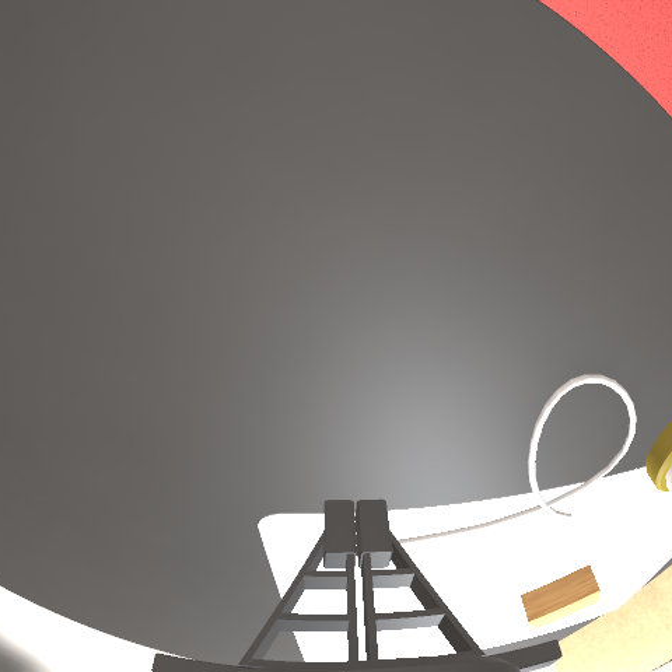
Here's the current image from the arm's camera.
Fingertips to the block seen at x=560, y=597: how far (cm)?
37.3 centimetres

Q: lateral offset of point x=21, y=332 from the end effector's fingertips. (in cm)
Left 17.7 centimetres

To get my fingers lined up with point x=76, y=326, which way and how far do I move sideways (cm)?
Left 13.5 centimetres

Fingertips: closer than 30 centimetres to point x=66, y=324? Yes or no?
Yes

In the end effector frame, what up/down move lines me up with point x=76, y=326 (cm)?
Up 3.2 centimetres

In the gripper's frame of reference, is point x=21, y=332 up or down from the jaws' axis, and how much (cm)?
Up 2.9 centimetres

